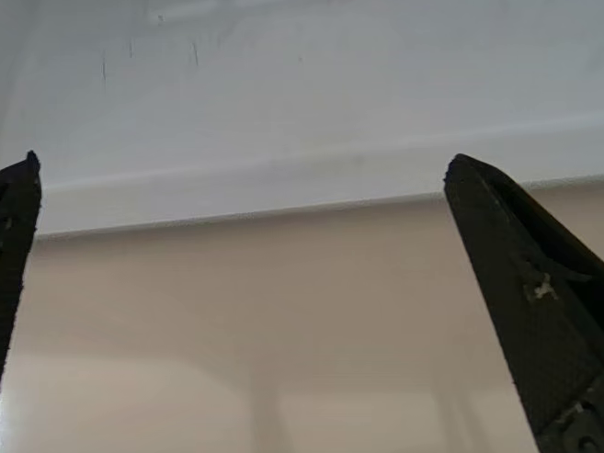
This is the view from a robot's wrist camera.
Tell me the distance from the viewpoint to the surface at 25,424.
210 millimetres, roughly.
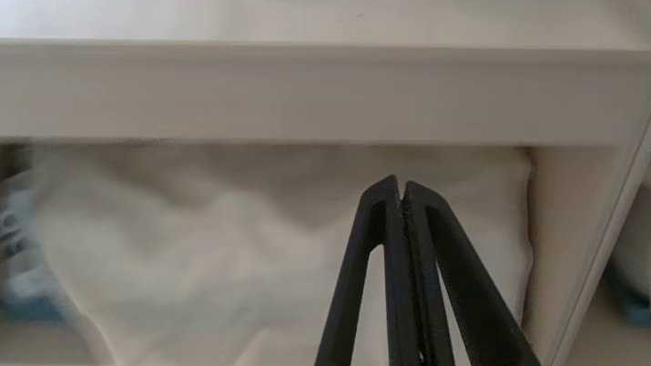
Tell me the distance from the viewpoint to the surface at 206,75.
536 millimetres, roughly.
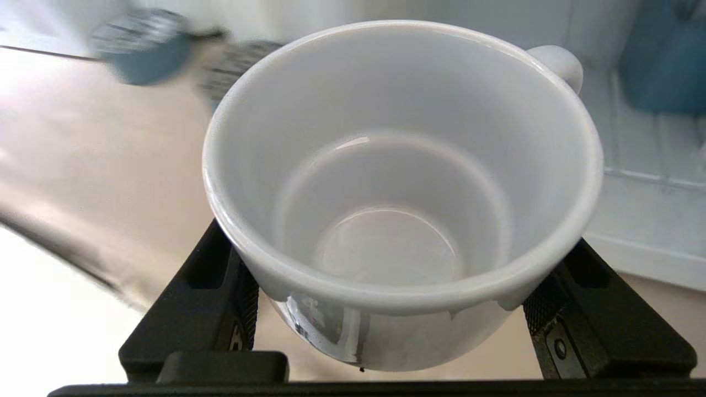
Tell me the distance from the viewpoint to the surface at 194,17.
540 millimetres, roughly.
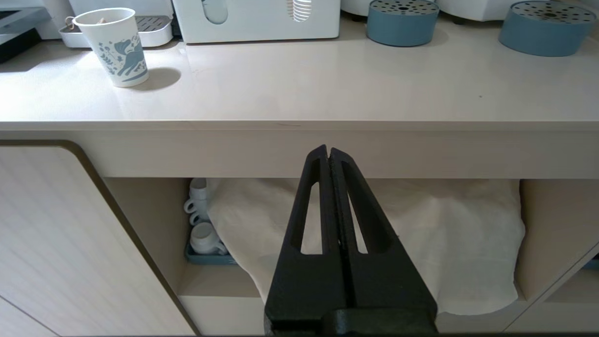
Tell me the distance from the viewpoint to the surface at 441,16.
647 millimetres, roughly.
